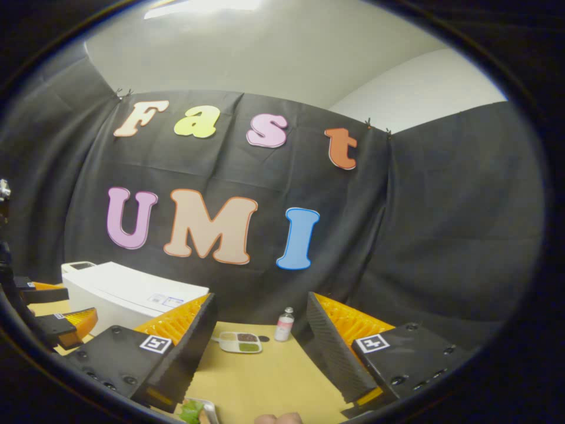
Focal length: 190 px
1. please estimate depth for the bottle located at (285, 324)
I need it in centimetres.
About 60.4 centimetres from the camera.
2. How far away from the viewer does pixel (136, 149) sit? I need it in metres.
I'd say 0.654 metres.
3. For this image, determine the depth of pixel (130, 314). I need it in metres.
I'd say 0.287 metres.
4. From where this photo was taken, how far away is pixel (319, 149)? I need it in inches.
Around 35.0 inches.
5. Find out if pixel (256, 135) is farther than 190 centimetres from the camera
Nope.
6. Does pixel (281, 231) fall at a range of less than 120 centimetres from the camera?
Yep.
